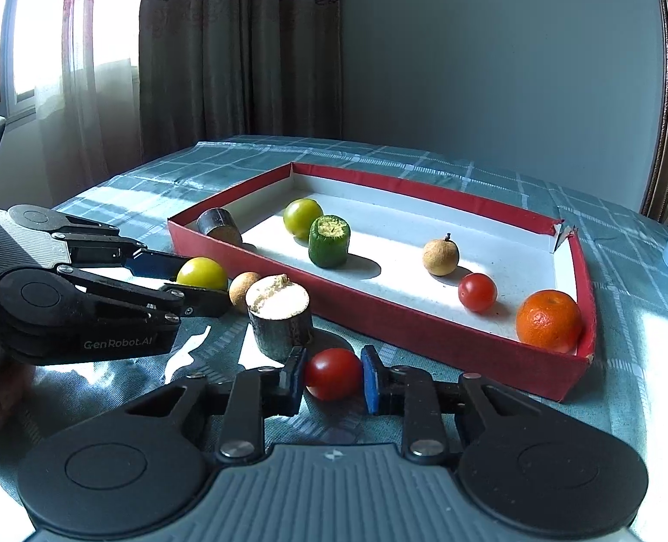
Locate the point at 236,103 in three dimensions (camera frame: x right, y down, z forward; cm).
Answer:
(-30.7, -53.5, 89.8)

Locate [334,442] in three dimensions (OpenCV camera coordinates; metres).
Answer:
(0.000, 0.075, 0.128)

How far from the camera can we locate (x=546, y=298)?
0.163 metres

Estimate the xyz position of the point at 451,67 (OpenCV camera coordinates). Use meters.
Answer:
(0.407, -0.708, 0.909)

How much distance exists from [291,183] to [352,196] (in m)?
0.082

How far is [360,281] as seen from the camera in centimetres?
23.3

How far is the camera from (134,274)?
183mm

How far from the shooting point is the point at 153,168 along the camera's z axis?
524mm

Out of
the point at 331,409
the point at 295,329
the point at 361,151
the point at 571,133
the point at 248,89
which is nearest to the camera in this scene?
the point at 331,409

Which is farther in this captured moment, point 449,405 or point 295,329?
point 295,329

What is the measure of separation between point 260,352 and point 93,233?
136 mm

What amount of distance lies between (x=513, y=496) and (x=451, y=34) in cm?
123.1

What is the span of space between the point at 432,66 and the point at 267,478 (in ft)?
4.064

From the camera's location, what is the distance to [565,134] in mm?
753

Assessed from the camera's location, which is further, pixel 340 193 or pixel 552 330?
pixel 340 193

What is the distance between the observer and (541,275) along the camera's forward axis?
23.8 cm

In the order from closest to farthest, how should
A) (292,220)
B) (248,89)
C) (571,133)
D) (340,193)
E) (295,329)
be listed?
1. (295,329)
2. (292,220)
3. (340,193)
4. (571,133)
5. (248,89)

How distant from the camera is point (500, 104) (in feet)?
2.825

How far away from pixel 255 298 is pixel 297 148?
17.74 inches

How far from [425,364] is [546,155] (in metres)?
1.013

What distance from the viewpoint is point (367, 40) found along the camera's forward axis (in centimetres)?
104.7

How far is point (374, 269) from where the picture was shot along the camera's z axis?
0.246 meters

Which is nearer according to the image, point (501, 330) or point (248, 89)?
point (501, 330)
